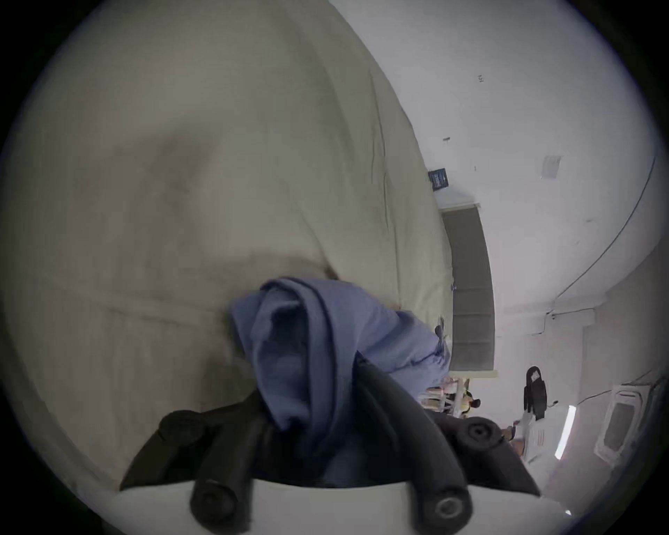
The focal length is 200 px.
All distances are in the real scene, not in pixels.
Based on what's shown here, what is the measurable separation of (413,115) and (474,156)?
1.565ft

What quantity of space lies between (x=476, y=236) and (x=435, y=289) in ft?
2.760

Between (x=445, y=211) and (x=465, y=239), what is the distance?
0.933 feet

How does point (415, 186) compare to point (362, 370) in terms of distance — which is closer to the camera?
point (362, 370)

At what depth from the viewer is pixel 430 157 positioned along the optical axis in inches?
39.81

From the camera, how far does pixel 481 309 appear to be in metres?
0.935

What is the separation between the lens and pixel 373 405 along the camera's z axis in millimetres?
61

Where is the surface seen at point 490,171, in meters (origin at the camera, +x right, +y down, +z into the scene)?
(1.032, -0.644, 0.945)

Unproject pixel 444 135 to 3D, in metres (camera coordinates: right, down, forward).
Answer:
(0.617, -0.754, 0.841)

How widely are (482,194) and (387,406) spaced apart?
1647 mm

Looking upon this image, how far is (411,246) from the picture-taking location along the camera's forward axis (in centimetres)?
35.4

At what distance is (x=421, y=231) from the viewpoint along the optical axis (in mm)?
463

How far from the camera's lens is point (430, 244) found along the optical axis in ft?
1.941

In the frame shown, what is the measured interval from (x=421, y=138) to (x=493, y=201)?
821 mm

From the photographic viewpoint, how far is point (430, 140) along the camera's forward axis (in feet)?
2.944

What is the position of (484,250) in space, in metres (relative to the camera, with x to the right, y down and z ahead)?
(0.978, -0.117, 1.053)

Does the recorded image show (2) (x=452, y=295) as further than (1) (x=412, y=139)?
Yes

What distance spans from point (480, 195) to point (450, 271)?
27.40 inches

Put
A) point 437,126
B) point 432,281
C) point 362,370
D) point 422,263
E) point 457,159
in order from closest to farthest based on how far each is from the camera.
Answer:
point 362,370, point 422,263, point 432,281, point 437,126, point 457,159

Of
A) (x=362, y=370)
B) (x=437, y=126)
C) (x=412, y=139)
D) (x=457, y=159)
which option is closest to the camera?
(x=362, y=370)

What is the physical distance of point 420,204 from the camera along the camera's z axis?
0.507 metres

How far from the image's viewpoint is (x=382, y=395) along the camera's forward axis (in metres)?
0.064

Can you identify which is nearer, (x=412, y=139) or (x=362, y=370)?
(x=362, y=370)
